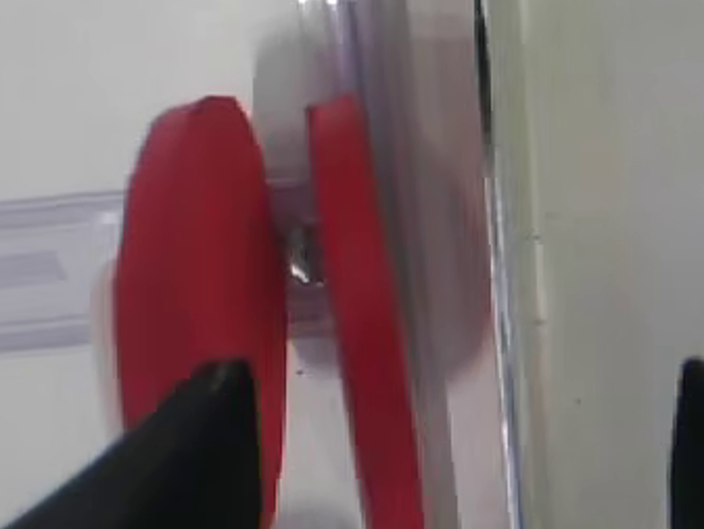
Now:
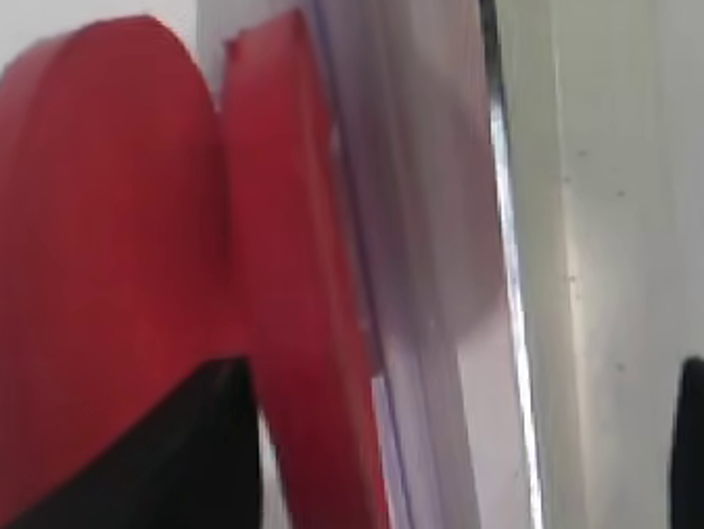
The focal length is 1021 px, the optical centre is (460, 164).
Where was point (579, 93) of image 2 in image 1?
[548, 169]
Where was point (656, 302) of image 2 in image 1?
[610, 342]
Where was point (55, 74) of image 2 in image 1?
[194, 123]
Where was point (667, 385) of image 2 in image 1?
[619, 416]
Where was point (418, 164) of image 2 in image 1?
[421, 226]
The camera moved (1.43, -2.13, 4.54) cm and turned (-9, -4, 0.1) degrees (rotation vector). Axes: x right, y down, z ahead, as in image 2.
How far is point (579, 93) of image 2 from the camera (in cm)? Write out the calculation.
Same point in image 1: (548, 169)
Lens distortion: small
Corrected for the turn = (548, 169) rotated by (9, 4, -0.1) degrees = (622, 6)
Parallax in y = 6 − 93 = -87 px
Pixels from centre = 6 − 164 = -158 px
Depth = (focal length × move down − pixels from centre × move ahead) / parallax = (1021 × (-2.13) − (-158) × 4.54) / (-87) = (-2174.73 − (-717.32)) / (-87) = -1457.41 / (-87) = 16.8 cm
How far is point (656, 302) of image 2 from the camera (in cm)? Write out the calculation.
Same point in image 1: (610, 342)
Lens distortion: small
Corrected for the turn = (610, 342) rotated by (9, 4, -0.1) degrees = (681, 181)
Parallax in y = 181 − 302 = -121 px
Pixels from centre = 181 − 164 = 17 px
Depth = (focal length × move down − pixels from centre × move ahead) / parallax = (1021 × (-2.13) − 17 × 4.54) / (-121) = (-2174.73 − 77.18) / (-121) = -2251.91 / (-121) = 18.6 cm
